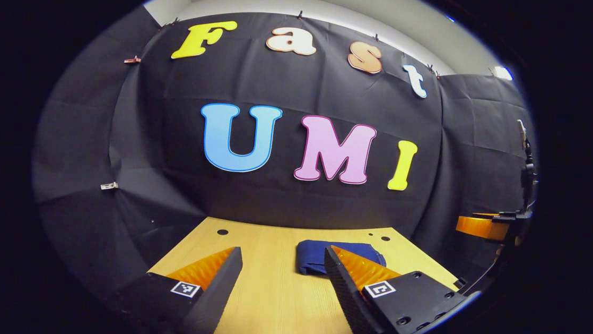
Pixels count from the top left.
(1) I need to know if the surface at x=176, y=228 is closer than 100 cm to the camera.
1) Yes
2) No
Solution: 1) Yes
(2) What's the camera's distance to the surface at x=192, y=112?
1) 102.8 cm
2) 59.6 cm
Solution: 2) 59.6 cm
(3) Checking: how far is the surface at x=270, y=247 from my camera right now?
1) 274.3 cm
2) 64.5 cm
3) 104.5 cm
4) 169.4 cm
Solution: 2) 64.5 cm
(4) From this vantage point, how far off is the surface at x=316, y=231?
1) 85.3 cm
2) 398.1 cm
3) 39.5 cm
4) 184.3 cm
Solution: 1) 85.3 cm
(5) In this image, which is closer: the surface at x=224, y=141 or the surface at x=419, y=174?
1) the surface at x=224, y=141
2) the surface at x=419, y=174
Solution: 1) the surface at x=224, y=141
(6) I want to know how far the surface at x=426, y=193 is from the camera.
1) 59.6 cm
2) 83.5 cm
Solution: 2) 83.5 cm
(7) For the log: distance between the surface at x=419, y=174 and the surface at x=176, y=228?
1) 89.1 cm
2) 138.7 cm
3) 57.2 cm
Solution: 2) 138.7 cm
